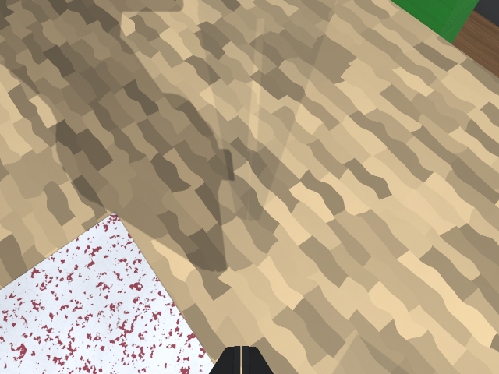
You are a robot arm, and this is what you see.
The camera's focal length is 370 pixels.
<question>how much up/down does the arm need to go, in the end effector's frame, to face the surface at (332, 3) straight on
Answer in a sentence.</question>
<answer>From the hand camera's perspective, the surface at (332, 3) is offset from the gripper centerline by 16.9 cm up.</answer>
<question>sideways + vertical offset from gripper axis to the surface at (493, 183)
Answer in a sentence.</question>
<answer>For the TCP to aim directly at the surface at (493, 183), the required in-plane correction is 13.3 cm to the right and 5.6 cm up.</answer>
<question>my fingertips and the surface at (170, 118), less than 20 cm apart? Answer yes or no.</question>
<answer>yes</answer>
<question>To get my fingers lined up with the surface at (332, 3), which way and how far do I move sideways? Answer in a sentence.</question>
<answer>The side offset from the fingertips to the surface at (332, 3) works out to 6.1 cm to the right.</answer>
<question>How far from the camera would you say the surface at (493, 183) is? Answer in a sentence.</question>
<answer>The camera is separated from the surface at (493, 183) by 19.5 cm.</answer>
